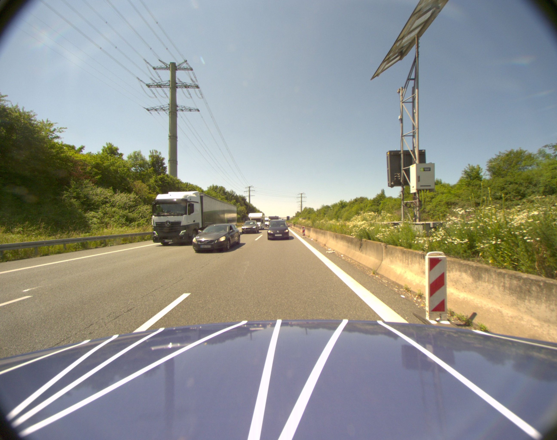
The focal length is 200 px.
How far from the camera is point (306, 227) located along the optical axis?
20730 millimetres

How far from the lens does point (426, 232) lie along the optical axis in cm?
453

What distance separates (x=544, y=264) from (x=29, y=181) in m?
26.2

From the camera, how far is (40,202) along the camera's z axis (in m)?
16.3

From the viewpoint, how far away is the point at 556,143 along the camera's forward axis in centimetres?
2062

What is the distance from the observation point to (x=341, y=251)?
852 centimetres

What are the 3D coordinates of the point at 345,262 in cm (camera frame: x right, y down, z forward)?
(247, 151, 737)

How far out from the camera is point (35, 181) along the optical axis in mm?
15081

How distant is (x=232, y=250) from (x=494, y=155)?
40.8 metres

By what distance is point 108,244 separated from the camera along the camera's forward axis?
1502 cm

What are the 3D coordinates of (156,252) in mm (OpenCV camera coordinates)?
(-7111, 1759, 11330)

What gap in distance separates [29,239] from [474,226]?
729 inches

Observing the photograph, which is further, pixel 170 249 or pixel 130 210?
pixel 130 210

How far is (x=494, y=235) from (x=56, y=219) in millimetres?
24099

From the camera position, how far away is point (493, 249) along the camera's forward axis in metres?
2.89

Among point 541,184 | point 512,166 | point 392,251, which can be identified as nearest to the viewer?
point 392,251

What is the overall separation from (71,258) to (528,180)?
41.9 metres

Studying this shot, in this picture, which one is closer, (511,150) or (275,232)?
(275,232)

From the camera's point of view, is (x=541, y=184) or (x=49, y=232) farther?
(x=541, y=184)

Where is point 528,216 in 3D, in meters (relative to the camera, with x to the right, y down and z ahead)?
(3.44, -0.07, 2.71)

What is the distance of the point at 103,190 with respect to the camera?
22597 millimetres

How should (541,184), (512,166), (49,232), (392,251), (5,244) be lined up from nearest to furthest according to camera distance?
(392,251) → (5,244) → (49,232) → (541,184) → (512,166)

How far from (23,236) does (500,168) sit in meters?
51.1
